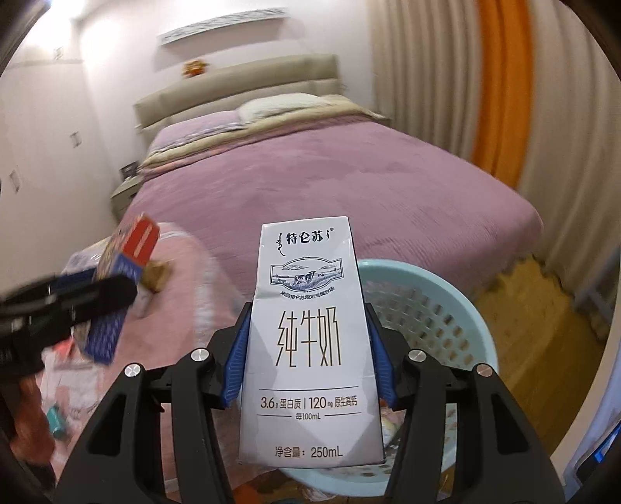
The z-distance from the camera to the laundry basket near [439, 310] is 27.0 cm.
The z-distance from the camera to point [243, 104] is 155.8 cm.
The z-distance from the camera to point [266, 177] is 94.5 cm.
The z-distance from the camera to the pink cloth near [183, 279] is 28.3 cm.
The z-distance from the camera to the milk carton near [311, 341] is 9.7 cm.
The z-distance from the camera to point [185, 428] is 4.5 cm.
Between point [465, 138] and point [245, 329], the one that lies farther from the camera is point [465, 138].
